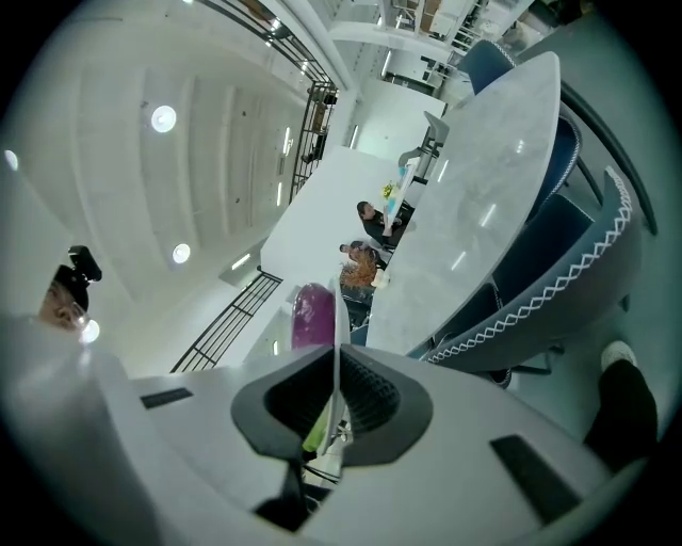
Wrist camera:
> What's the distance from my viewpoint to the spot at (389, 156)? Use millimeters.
The depth of the spot at (389, 156) is 4666mm.
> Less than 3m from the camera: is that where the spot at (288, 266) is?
No.
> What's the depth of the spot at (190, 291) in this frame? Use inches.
The range from the camera to the spot at (190, 291) is 156.9in.
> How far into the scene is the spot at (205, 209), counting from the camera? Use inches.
The estimated depth of the spot at (205, 209) from the camera is 181.7in.
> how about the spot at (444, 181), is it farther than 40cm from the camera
Yes.
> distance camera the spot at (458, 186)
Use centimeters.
From where the picture was taken, the spot at (458, 186) is about 39.5cm away.
